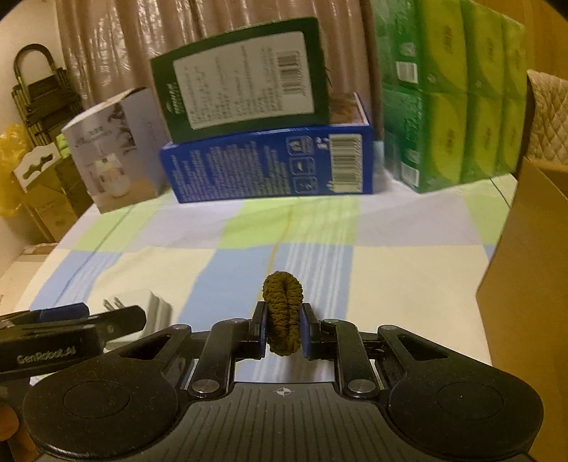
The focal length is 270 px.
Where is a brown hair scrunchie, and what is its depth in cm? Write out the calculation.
Pixel: (283, 295)
Opposite edges: (281, 271), (287, 355)
Size in the image = √((287 − 281)² + (355 − 271)²) = 84 px
Physical size ≈ 4.3 cm
Distance from the camera = focal length × physical size / size in the image = 270 × 4.3 / 84 = 13.8 cm
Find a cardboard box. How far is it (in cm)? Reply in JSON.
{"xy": [115, 141], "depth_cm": 32.7}
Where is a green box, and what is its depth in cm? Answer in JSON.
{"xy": [259, 77], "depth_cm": 23.9}
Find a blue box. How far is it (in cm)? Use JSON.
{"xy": [326, 159], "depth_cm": 29.1}
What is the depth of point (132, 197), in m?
0.395
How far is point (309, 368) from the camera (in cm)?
17.1
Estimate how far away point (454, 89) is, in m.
0.219
